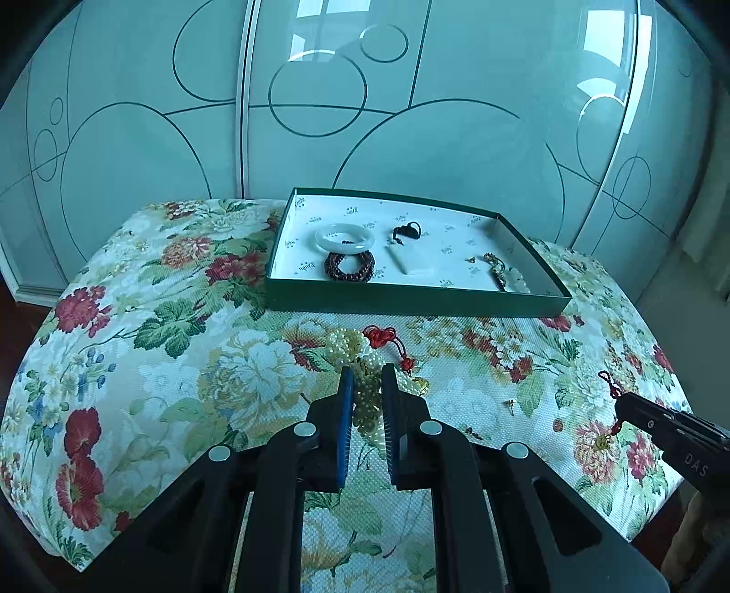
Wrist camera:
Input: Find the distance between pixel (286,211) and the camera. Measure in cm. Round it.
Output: approximately 31 cm
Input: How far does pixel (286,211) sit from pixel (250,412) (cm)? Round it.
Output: approximately 23 cm
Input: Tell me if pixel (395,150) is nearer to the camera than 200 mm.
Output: nope
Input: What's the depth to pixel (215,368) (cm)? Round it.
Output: approximately 18 cm
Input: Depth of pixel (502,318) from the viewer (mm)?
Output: approximately 275 mm
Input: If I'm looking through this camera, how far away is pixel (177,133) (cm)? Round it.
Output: approximately 33 cm
